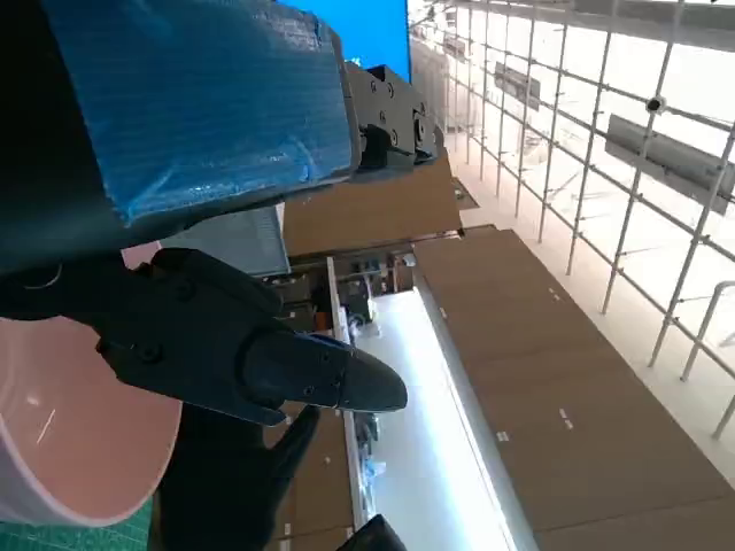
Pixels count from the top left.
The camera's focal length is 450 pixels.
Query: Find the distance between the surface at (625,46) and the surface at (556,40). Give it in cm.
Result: Best guess: 86.2 centimetres.
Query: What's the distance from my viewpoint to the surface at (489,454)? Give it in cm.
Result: Roughly 248.8 centimetres from the viewpoint.
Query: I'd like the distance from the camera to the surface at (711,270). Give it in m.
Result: 2.967 metres, roughly.
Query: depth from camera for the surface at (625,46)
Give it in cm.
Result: The surface at (625,46) sits about 346.5 centimetres away.
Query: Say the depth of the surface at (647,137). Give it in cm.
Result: Close to 332.4 centimetres.
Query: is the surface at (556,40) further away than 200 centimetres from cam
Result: yes
